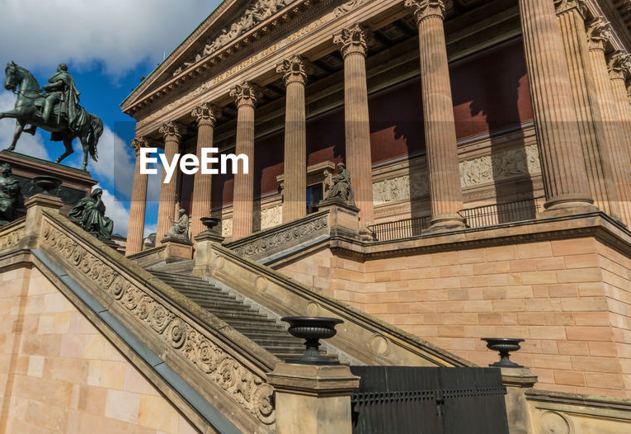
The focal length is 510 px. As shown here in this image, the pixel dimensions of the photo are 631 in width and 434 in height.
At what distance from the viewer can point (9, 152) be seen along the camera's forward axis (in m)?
13.7

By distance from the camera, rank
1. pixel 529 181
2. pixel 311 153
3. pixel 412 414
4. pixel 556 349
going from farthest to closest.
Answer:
pixel 311 153
pixel 529 181
pixel 556 349
pixel 412 414

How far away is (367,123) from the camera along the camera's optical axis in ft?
63.8

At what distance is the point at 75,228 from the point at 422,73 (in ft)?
41.7

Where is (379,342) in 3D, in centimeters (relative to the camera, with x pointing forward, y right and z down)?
(987, 114, 225)

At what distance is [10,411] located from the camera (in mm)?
10003

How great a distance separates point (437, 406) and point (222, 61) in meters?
23.4

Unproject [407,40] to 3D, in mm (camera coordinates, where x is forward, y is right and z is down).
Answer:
(24070, 4329, -8516)

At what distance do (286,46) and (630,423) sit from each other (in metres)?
19.7

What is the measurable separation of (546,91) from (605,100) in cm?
490

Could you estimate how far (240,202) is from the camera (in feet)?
78.2

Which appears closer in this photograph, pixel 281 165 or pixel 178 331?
pixel 178 331

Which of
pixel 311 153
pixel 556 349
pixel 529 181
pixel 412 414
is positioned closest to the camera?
pixel 412 414

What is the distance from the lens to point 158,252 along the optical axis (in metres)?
17.9

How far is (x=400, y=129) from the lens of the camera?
23.4 metres

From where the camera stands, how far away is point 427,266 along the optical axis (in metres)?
15.2

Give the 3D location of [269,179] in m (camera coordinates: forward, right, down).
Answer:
(28.92, -2.70, -2.22)

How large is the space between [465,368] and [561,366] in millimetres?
6367

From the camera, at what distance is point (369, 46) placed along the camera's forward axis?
2166 cm

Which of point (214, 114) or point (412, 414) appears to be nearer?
point (412, 414)

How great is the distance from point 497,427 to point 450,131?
10689 mm

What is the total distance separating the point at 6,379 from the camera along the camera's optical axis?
398 inches

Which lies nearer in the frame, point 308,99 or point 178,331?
point 178,331
